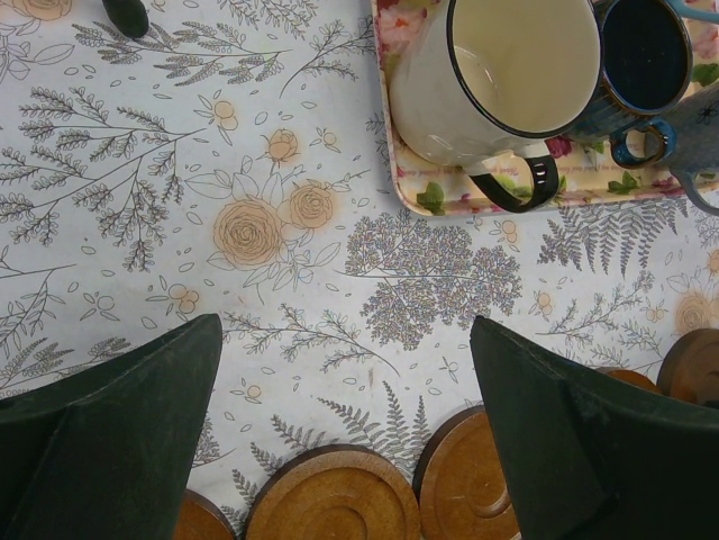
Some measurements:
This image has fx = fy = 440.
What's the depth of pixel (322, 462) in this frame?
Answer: About 25.8 cm.
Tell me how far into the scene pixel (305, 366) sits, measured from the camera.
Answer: About 26.6 cm.
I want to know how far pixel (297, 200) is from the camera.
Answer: About 26.5 cm.
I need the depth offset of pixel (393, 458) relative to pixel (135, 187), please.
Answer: About 4.4 cm.
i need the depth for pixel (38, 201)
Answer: About 22.6 cm.
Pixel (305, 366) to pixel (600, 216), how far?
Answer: About 25.0 cm.
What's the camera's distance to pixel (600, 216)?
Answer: About 33.4 cm.
